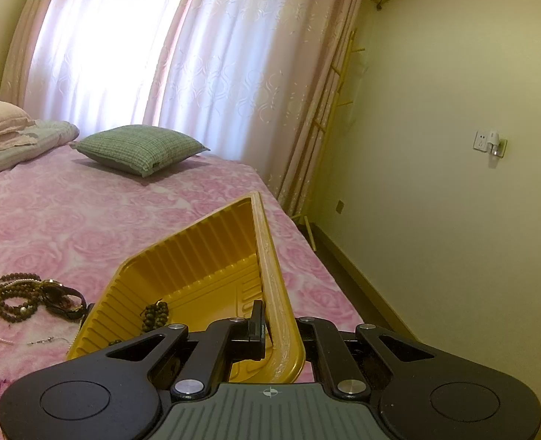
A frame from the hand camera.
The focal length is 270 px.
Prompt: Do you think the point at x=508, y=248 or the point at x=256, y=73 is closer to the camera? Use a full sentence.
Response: Of the point at x=508, y=248 and the point at x=256, y=73, the shallower in depth is the point at x=508, y=248.

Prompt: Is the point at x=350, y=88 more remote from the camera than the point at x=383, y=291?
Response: yes

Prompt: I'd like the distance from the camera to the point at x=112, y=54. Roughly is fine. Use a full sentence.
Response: Measured from the camera, the point at x=112, y=54 is 1.5 m away.

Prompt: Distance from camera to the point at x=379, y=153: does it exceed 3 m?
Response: no

